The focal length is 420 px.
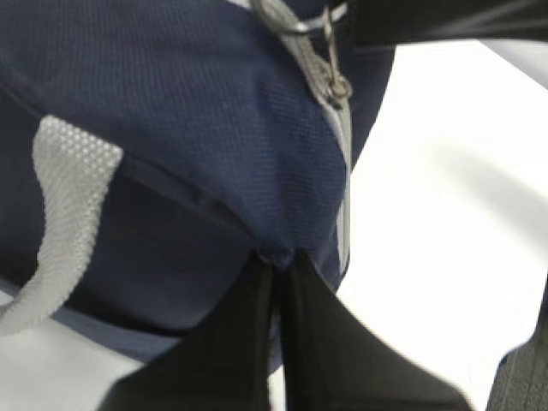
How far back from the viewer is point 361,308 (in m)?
0.31

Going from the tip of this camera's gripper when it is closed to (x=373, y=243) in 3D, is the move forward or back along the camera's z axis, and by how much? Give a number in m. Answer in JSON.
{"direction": "forward", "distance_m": 0.224}

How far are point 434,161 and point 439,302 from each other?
5.69 inches

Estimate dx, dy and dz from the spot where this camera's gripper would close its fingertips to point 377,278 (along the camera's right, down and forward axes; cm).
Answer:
(7.8, 3.6, 20.8)

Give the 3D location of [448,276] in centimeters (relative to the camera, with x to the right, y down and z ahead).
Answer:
(14.3, 6.9, 34.7)

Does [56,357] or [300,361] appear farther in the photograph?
[56,357]

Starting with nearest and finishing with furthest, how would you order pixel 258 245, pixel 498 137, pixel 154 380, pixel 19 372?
pixel 154 380
pixel 258 245
pixel 19 372
pixel 498 137

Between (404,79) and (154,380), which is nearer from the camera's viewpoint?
(154,380)

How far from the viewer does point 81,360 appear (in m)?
0.25

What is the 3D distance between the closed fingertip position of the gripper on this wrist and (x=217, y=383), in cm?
6.4

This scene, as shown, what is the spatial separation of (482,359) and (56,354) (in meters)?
0.29

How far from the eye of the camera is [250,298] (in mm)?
88

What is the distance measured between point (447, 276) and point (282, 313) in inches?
11.04

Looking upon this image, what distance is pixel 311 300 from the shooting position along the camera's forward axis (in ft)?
0.29

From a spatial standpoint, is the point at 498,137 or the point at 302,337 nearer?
the point at 302,337

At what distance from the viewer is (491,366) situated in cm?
31.5

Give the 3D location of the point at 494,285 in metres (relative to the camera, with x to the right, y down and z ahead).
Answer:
(0.183, 0.078, 0.354)

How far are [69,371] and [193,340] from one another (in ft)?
0.71

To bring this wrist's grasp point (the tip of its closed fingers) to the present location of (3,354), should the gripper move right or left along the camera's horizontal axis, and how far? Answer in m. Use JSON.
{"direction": "left", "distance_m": 0.155}

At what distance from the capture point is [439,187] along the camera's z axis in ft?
1.30

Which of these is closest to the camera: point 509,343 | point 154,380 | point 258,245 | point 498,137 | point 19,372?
point 154,380

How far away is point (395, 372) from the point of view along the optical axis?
6.3 centimetres

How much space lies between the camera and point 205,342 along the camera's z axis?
0.232ft

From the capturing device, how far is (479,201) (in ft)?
1.31

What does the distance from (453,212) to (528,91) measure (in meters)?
0.25

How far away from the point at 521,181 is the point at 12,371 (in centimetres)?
45.5

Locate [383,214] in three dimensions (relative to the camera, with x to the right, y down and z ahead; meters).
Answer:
(0.094, 0.020, 0.363)
